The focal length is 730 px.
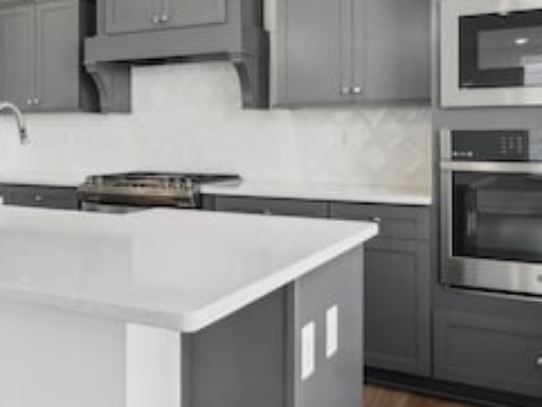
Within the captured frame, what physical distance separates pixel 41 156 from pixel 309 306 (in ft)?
11.9

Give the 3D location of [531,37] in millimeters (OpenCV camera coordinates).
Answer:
(1025, -694, 3301)

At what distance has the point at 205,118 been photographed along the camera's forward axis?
452cm

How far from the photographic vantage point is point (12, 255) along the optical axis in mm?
1570

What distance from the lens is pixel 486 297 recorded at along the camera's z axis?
3.45m

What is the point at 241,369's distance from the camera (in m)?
1.83

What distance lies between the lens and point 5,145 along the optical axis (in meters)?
5.11

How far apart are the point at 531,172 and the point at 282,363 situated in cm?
190

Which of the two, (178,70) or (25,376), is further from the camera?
(178,70)

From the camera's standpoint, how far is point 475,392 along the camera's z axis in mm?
3539

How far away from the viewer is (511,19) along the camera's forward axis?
3333mm

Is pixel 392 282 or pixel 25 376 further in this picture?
pixel 392 282

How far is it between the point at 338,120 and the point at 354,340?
2088mm

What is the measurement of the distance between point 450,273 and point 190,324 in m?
2.51

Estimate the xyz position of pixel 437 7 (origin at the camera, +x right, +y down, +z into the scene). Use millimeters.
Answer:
(701, -872, 3446)

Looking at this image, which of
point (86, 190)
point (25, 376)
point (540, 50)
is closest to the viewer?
point (25, 376)

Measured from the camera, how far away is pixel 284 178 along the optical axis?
4.37 m

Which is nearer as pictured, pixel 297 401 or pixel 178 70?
pixel 297 401

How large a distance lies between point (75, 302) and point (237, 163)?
327 centimetres

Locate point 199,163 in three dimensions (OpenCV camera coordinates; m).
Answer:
(-0.46, -0.25, 4.56)

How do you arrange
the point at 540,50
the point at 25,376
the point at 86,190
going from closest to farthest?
the point at 25,376 < the point at 540,50 < the point at 86,190

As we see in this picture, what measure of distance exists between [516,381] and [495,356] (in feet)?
0.38

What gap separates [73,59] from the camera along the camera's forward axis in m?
4.49
